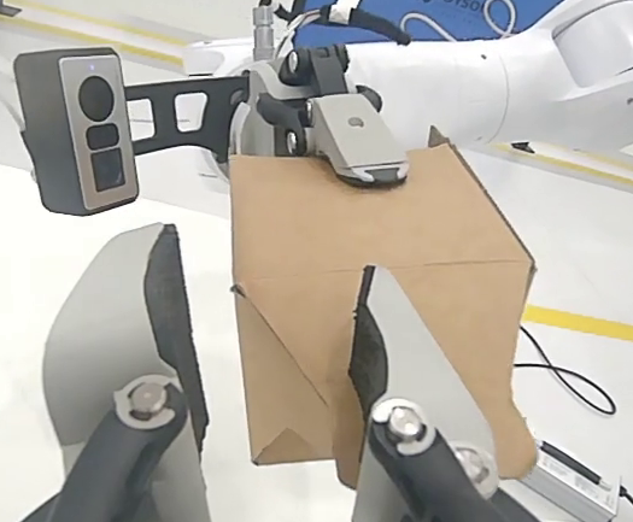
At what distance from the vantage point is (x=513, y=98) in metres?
0.405

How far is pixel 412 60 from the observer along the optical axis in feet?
1.230

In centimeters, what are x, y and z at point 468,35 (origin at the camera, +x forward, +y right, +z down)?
(299.8, 76.9, -114.2)

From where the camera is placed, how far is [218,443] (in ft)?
1.370

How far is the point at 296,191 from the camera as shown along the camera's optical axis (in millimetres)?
193

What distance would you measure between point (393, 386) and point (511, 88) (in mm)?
354

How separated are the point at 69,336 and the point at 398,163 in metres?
0.136

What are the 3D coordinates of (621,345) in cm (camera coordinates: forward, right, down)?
(195.8, 102.0, 28.2)

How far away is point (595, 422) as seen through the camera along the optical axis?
5.195 ft

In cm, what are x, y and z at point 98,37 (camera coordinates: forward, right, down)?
(271.1, -103.8, -106.4)

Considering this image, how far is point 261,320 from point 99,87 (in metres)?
0.129

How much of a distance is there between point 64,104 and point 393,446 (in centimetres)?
18.9

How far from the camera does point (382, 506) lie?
0.289ft

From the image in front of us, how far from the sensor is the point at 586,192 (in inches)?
122.48

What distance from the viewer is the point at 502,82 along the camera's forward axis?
1.311 feet

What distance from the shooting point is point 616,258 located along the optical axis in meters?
2.532

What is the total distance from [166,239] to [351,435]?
0.218 ft
